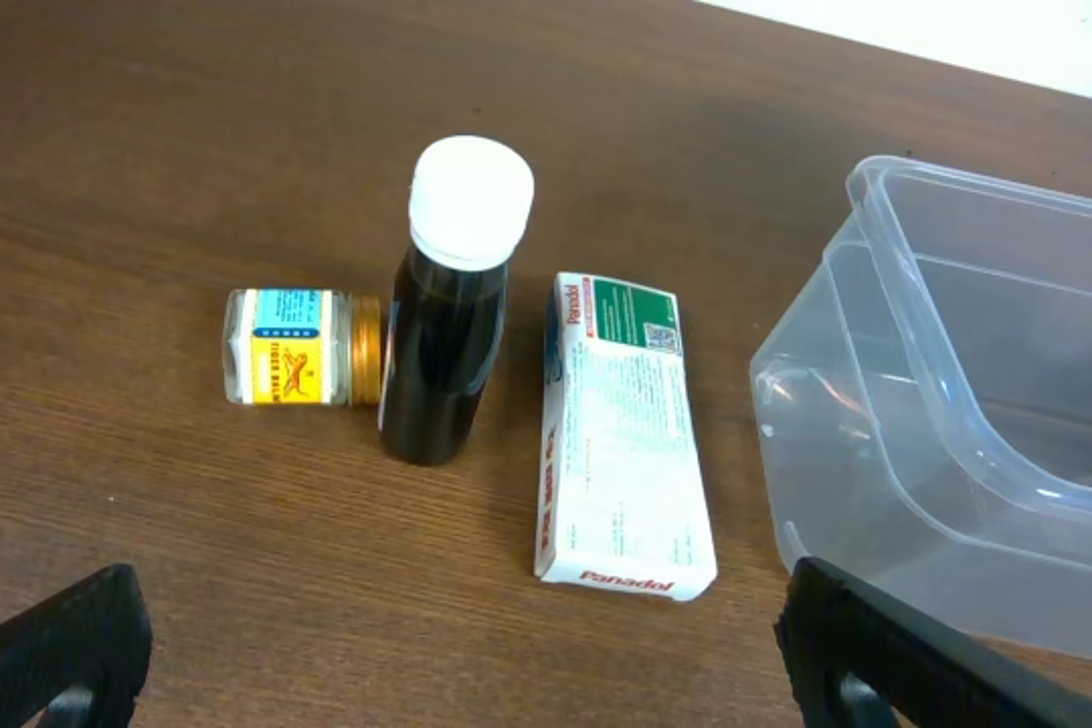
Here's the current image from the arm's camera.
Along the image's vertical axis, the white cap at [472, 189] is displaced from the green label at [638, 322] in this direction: up.
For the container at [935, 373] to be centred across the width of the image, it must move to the left.
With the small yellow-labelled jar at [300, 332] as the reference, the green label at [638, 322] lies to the right in the picture.
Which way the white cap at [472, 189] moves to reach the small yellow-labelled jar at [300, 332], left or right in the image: left.
